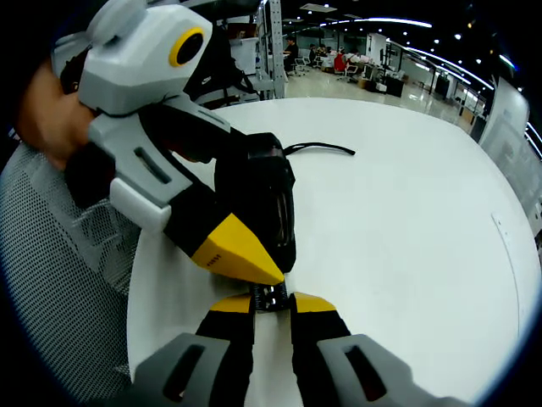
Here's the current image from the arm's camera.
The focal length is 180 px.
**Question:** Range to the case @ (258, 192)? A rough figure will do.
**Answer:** 9 centimetres

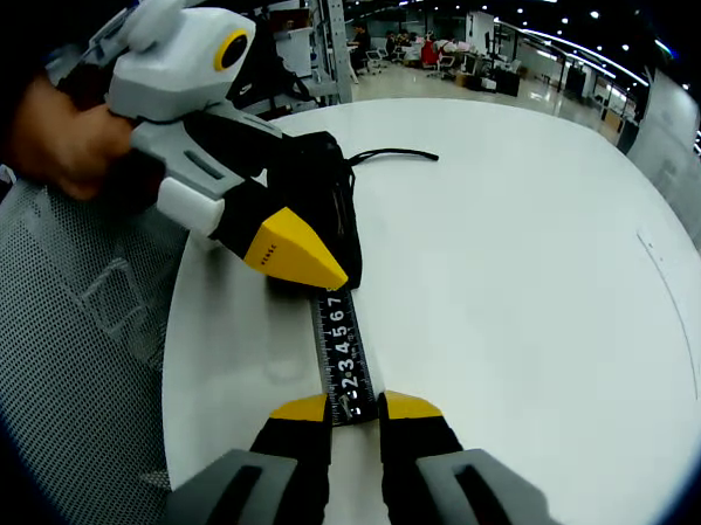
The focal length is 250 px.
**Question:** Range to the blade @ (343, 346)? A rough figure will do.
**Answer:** 13 centimetres

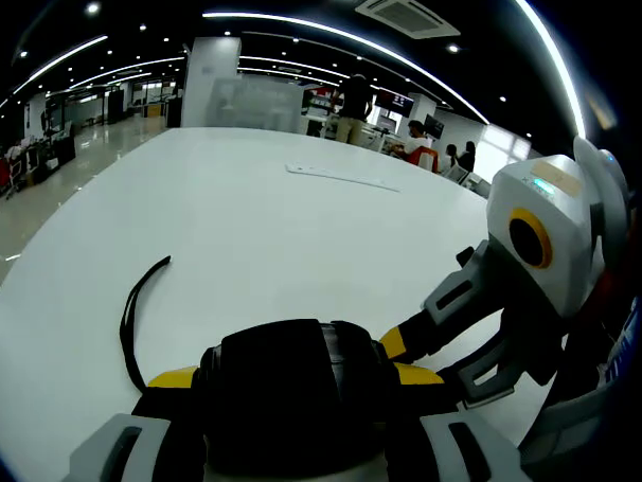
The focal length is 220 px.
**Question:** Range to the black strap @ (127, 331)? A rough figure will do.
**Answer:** 11 centimetres

